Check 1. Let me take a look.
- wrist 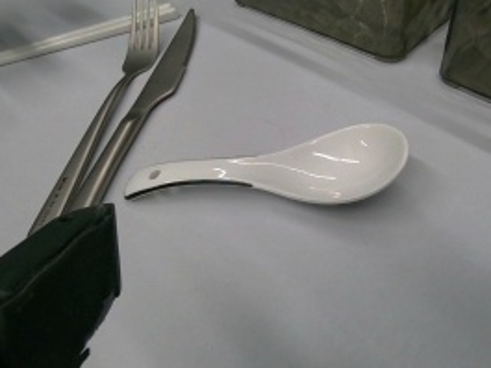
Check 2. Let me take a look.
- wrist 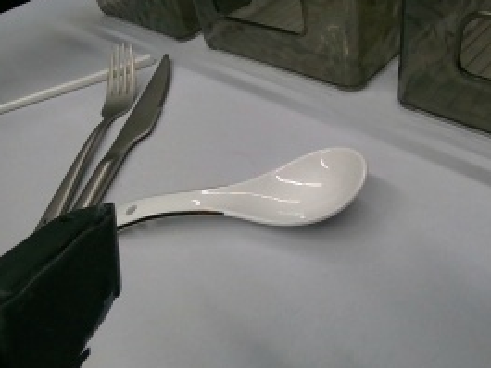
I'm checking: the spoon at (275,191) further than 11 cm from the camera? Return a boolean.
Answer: true
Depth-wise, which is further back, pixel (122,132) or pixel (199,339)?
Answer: pixel (122,132)
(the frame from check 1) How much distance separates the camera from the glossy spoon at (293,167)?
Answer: 19.2 cm
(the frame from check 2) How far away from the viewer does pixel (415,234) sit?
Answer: 16.9 cm
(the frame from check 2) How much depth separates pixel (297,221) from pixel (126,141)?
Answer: 7.9 cm
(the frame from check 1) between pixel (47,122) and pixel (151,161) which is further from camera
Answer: pixel (47,122)
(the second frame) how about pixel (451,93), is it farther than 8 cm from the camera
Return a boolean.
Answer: true
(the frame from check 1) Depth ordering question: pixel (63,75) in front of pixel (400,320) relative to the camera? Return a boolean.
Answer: false
